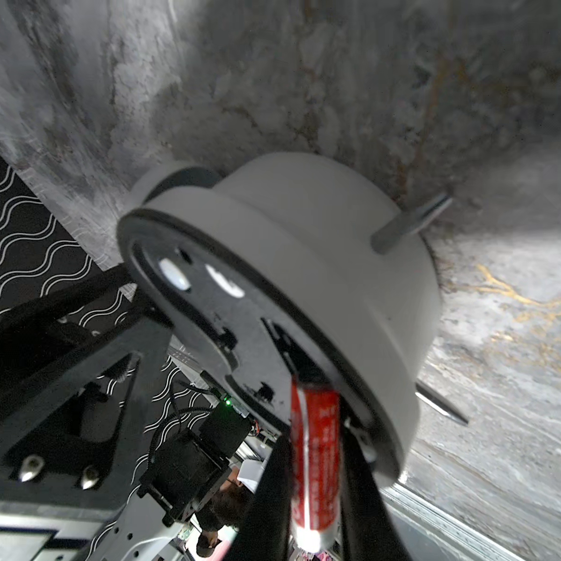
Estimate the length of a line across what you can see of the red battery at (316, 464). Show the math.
Physical size: about 1.2 cm
Edges: (292, 465), (340, 464)
Apparent size = sqrt((340 - 292)^2 + (465 - 464)^2) = 48 px
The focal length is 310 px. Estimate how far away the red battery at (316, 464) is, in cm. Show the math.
Distance = focal length * physical size / apparent size = 310 * 1.2 / 48 = 7.8 cm
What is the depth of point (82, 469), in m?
0.126
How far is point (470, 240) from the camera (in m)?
0.091
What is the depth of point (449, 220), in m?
0.092
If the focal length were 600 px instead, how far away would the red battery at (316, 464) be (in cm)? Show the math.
Distance = focal length * physical size / apparent size = 600 * 1.2 / 48 = 15.0 cm
